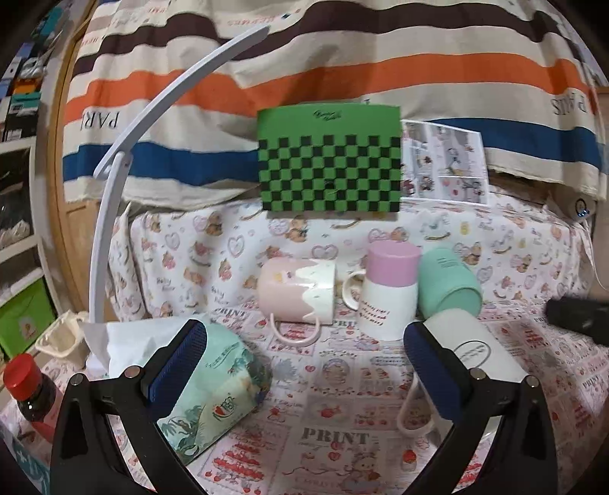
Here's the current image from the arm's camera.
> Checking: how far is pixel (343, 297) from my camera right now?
That's 32.9 cm.
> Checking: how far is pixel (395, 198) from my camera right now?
That's 26.4 cm.
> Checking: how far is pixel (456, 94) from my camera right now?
That's 30.6 cm.
